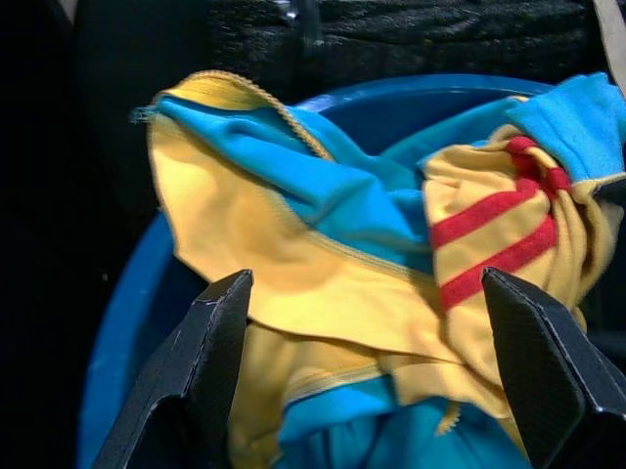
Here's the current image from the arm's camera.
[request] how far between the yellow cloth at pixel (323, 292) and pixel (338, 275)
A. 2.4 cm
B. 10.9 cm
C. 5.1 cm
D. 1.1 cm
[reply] D
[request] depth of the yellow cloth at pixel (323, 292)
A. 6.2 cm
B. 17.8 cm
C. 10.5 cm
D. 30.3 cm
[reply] B
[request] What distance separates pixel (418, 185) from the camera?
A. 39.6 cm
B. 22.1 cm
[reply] B
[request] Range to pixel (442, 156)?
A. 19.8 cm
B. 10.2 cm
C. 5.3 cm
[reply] A
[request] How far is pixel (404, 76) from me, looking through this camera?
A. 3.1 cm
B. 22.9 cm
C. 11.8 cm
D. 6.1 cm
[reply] B
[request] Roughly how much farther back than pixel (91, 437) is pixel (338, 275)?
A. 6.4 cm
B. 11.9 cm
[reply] A
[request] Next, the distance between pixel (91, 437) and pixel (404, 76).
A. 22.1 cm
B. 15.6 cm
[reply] A
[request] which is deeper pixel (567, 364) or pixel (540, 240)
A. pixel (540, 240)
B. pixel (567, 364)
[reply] A
